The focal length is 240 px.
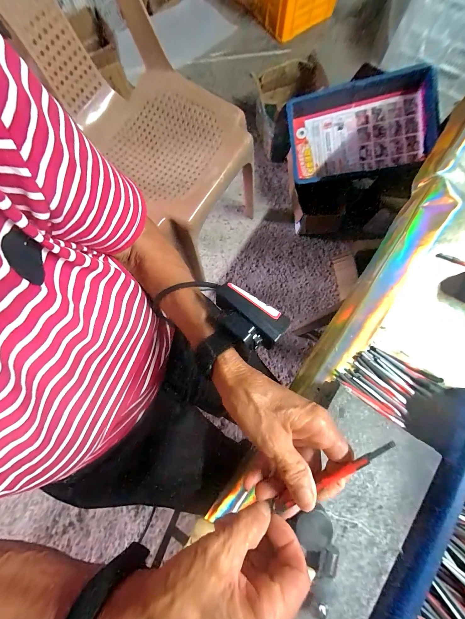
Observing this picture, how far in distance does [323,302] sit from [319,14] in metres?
1.227

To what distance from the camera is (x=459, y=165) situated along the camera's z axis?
1.363 ft

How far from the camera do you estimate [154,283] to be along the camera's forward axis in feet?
0.833

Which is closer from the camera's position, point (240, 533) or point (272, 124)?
point (240, 533)

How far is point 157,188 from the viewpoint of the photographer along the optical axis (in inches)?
22.53

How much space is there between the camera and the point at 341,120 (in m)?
0.826

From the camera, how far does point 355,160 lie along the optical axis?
830mm

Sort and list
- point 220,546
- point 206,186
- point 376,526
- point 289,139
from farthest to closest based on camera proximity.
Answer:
point 289,139 → point 206,186 → point 376,526 → point 220,546

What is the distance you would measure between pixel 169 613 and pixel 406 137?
1.120 m

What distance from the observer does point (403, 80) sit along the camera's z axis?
0.749m

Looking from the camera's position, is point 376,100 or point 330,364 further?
point 376,100

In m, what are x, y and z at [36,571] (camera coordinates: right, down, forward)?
(-0.156, 0.208, 0.194)

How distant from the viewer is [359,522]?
26.7 centimetres

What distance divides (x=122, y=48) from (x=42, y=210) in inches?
50.41

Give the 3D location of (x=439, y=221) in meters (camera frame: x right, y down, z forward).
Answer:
(0.338, -0.144, 0.397)

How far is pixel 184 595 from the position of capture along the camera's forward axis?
0.143 metres

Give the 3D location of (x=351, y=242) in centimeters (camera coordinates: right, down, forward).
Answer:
(44.9, -25.3, 91.7)

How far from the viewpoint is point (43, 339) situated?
0.180m

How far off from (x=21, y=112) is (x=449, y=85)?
1.549 metres

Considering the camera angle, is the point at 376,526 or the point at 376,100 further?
the point at 376,100

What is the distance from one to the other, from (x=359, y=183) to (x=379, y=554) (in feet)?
2.960

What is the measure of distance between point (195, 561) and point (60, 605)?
11.1 cm

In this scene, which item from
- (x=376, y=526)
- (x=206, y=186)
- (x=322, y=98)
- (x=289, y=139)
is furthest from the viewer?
(x=289, y=139)
